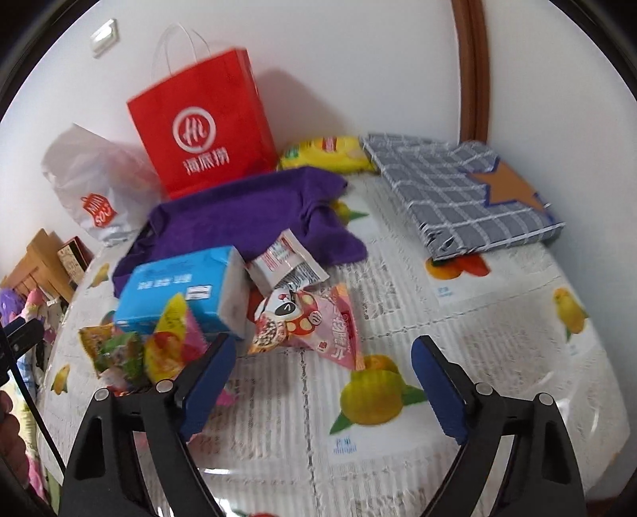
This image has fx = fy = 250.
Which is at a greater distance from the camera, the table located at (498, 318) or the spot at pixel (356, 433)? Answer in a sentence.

In this photo, of the table located at (498, 318) and the spot at pixel (356, 433), the more distant one is the table located at (498, 318).

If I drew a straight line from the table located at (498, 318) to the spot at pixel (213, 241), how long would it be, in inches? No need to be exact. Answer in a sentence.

The direct distance between the table located at (498, 318) and the spot at pixel (213, 241) works out to 15 inches.

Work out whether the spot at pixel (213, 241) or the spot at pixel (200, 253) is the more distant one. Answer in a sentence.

Of the spot at pixel (213, 241) and the spot at pixel (200, 253), the camera is farther from the spot at pixel (213, 241).

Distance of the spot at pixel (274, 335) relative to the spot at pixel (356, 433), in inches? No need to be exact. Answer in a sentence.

The real-world distance between the spot at pixel (356, 433) and the spot at pixel (274, 335) is approximately 4 inches.

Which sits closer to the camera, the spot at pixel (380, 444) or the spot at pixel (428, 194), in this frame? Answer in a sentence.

Checking the spot at pixel (380, 444) against the spot at pixel (428, 194), the one with less depth is the spot at pixel (380, 444).

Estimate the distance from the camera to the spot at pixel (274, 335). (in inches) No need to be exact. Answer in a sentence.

The z-distance from the camera to the spot at pixel (274, 335) is 7 inches.

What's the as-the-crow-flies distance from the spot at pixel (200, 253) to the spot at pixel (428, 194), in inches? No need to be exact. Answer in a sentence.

The vector from the spot at pixel (200, 253) to the spot at pixel (428, 194) has a length of 12 inches.

